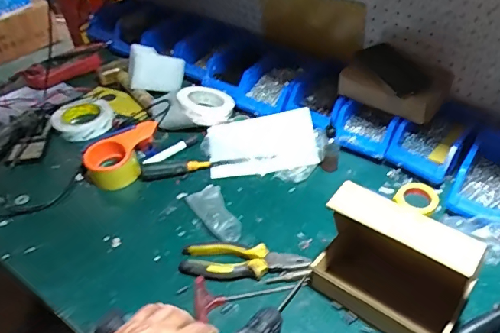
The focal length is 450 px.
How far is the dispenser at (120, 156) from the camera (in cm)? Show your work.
Edge pixels: (81, 159), (157, 126)
True span parallel to the image plane: about 16.1 cm
Span in pixels = sqrt((157 - 81)^2 + (159 - 126)^2) = 83 px
Depth = focal length * true span / span in pixels = 450 * 16.1 / 83 = 87.3 cm
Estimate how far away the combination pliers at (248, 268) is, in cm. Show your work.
Edge pixels: (180, 263), (311, 263)
True span parallel to the image plane: about 20.4 cm
Span in pixels = 311 - 180 = 131 px
Depth = focal length * true span / span in pixels = 450 * 20.4 / 131 = 70.1 cm
